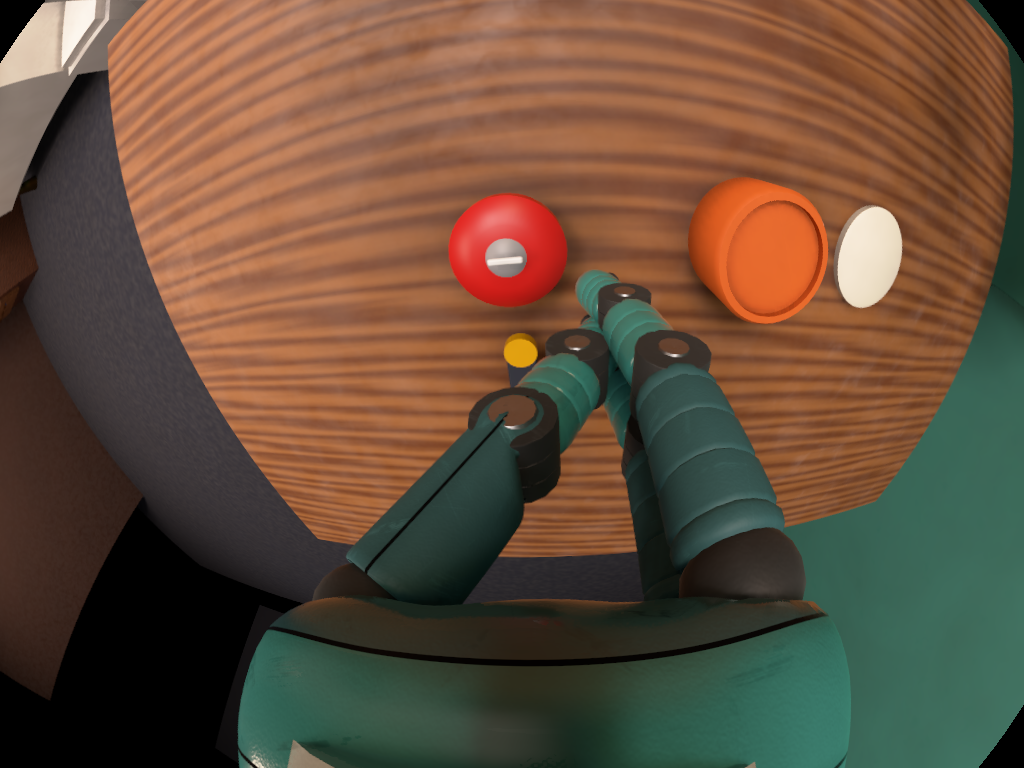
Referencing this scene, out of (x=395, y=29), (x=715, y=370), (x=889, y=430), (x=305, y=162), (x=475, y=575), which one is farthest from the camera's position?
(x=889, y=430)

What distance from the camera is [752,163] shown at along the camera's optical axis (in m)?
0.209

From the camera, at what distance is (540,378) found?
0.089 metres

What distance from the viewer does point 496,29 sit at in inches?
6.68

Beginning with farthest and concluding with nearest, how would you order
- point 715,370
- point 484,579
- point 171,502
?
point 171,502, point 484,579, point 715,370

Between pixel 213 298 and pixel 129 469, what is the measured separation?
184.16 inches

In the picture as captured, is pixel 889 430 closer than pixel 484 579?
Yes

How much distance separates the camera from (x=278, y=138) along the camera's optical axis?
0.706 ft

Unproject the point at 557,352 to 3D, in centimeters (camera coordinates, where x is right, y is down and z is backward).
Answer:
(1.2, -0.9, -9.8)

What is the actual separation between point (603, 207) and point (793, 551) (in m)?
0.269

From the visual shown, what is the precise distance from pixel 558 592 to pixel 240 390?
2.793m

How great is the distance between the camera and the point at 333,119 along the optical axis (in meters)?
0.211

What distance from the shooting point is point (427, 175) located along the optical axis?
0.242 m

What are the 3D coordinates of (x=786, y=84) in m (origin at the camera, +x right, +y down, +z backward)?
(0.219, -0.239, -0.159)

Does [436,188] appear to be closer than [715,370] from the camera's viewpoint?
Yes

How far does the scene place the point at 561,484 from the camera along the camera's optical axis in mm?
448

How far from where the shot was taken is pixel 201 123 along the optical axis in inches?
7.57

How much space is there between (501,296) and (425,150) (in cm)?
12.9

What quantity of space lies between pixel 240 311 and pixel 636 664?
444mm

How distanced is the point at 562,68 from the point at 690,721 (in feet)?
0.990

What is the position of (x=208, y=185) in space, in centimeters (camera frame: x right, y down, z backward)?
(-30.1, -19.7, -23.3)

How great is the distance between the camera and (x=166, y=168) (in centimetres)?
21.3
